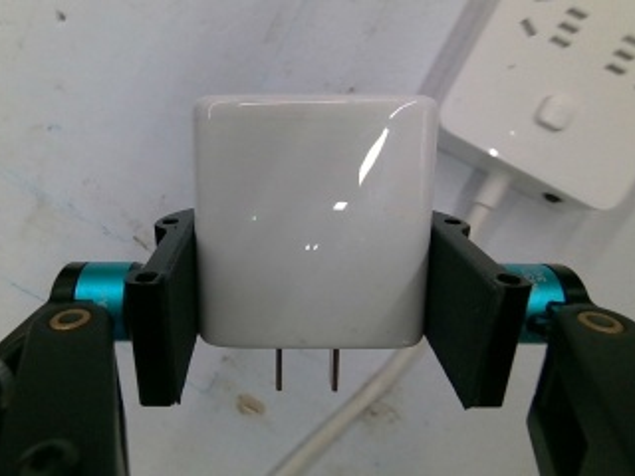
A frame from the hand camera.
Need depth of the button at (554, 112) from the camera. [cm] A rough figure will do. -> Roughly 18 centimeters.
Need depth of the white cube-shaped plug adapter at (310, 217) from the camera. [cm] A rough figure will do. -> Roughly 9 centimeters.
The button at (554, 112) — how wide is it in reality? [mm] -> It's about 14 millimeters across.
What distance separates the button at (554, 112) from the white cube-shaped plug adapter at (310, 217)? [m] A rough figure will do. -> Estimated: 0.15 meters.
